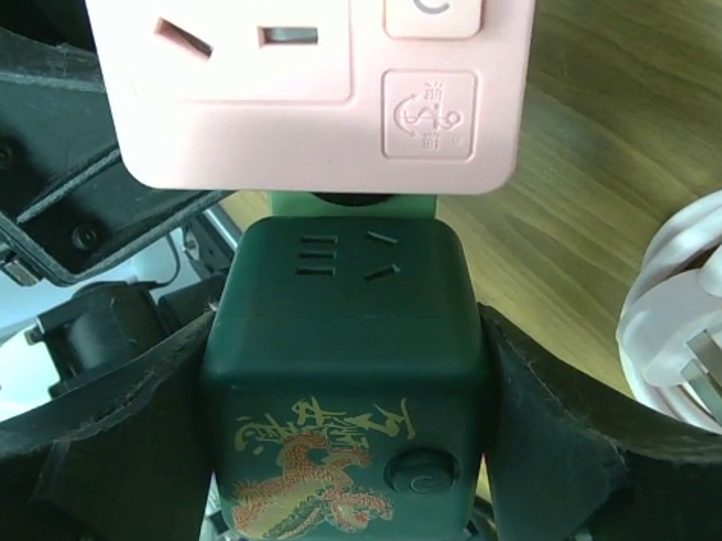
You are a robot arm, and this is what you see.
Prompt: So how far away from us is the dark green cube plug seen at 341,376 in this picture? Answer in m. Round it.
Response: 0.11 m

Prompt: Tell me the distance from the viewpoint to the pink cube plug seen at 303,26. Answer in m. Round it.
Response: 0.10 m

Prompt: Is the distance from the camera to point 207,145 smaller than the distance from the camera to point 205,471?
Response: yes

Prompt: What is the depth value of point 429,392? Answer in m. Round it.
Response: 0.11 m

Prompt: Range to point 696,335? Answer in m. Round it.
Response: 0.16 m

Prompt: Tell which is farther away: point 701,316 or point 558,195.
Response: point 558,195

